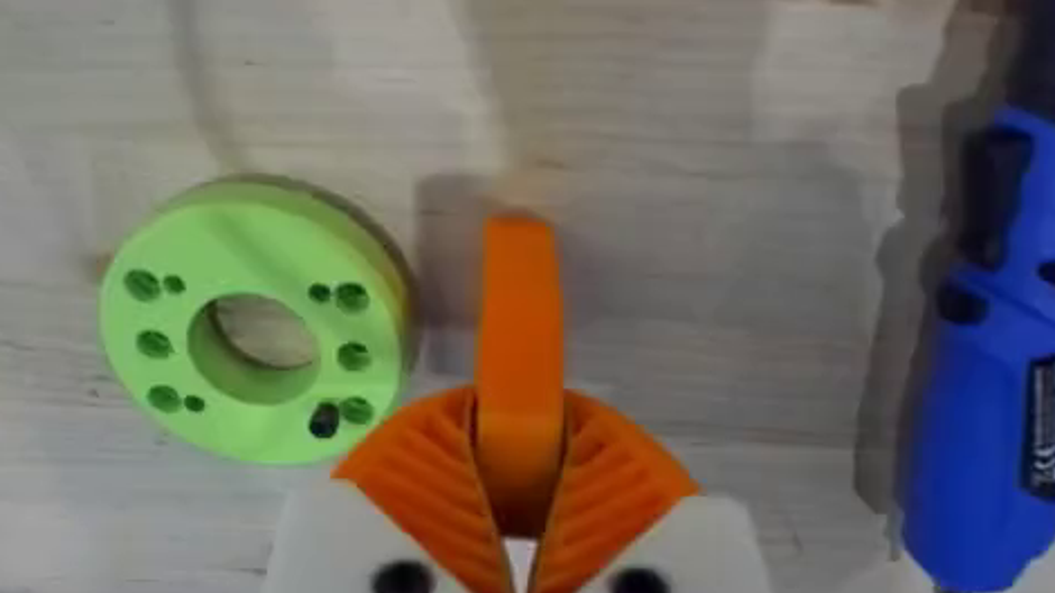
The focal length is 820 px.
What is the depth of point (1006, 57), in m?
0.210
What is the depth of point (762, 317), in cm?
25.3
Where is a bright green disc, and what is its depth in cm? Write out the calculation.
Location: (250, 236)
Opposite edges: (102, 323), (409, 323)
Apparent size = 409 - 102 = 307 px
Physical size ~ 8.7 cm
Depth = focal length * physical size / apparent size = 820 * 8.7 / 307 = 23.2 cm
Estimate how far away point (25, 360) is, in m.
0.264
